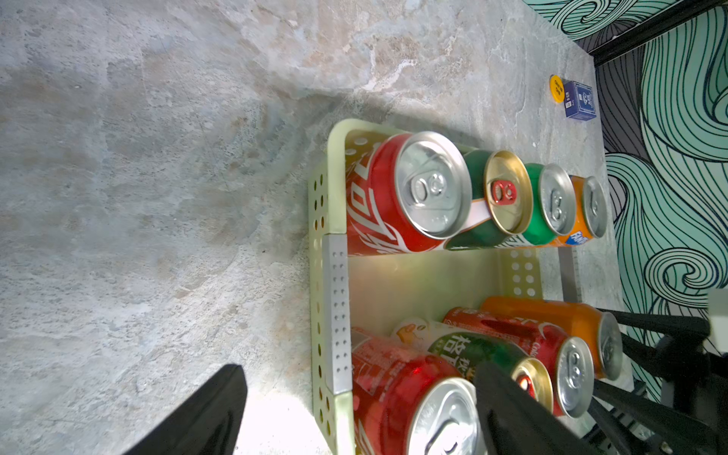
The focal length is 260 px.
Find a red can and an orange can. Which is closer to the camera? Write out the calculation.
Red can: pixel (408, 182), depth ≈ 12.9 cm
Orange can: pixel (590, 226), depth ≈ 22.6 cm
Comparison: 12.9 < 22.6
Closer to the camera: red can
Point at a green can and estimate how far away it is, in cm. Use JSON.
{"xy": [463, 346], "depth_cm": 17.4}
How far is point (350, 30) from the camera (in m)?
0.260
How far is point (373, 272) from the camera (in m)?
0.243
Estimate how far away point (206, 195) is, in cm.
18.5
